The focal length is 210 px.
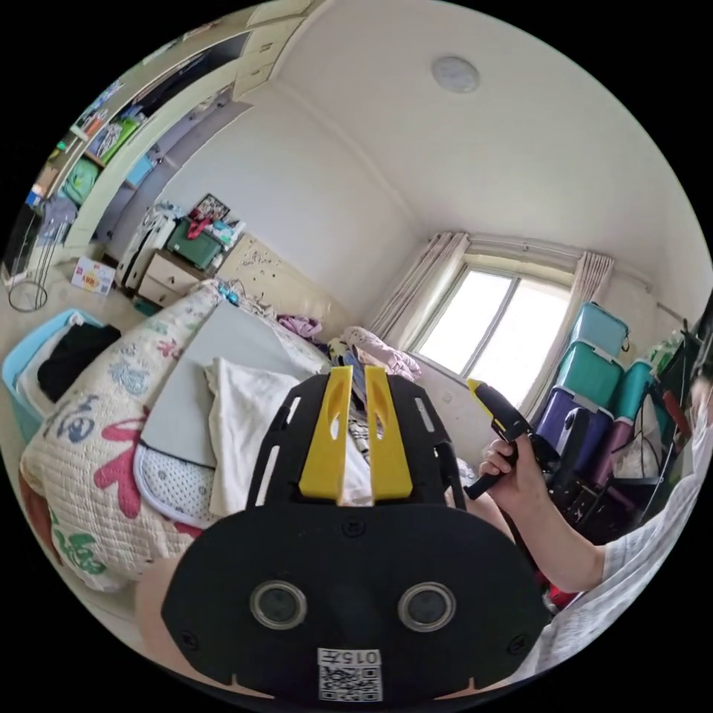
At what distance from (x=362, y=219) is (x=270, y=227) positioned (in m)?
1.255

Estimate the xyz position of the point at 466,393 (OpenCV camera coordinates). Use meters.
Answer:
(1.004, 0.286, 1.796)

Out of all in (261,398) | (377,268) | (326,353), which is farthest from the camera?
(377,268)

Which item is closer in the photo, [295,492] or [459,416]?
[295,492]

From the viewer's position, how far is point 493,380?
1810 mm

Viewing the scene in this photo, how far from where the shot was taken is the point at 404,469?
66 mm

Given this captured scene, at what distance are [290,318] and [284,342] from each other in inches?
35.54

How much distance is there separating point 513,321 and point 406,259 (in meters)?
1.952

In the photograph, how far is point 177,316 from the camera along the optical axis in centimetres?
58.9

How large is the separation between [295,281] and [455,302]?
81.62 inches

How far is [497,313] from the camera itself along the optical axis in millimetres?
2041

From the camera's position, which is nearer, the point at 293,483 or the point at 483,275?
the point at 293,483

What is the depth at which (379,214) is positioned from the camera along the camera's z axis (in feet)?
8.366

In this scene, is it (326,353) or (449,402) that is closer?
(449,402)

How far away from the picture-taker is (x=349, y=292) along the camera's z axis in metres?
2.828

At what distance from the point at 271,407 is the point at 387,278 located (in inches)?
121.60

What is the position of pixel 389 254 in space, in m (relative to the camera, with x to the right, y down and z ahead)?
(0.454, -1.663, 2.928)

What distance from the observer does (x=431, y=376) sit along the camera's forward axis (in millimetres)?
2099

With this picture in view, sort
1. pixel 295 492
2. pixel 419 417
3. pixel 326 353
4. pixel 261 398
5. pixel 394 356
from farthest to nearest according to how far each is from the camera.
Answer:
1. pixel 326 353
2. pixel 394 356
3. pixel 261 398
4. pixel 419 417
5. pixel 295 492

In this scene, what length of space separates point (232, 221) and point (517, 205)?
10.053 feet

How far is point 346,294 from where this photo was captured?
2.822 metres

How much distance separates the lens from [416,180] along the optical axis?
2.048 m

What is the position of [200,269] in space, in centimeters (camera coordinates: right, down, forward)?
(-150.4, -88.3, 150.4)
